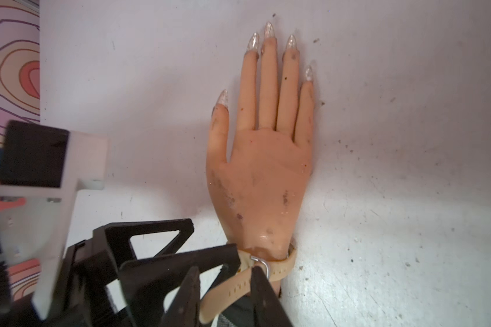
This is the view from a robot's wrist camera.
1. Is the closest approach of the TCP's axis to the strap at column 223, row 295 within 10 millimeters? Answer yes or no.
No
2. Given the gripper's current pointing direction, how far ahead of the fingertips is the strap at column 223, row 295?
11 millimeters
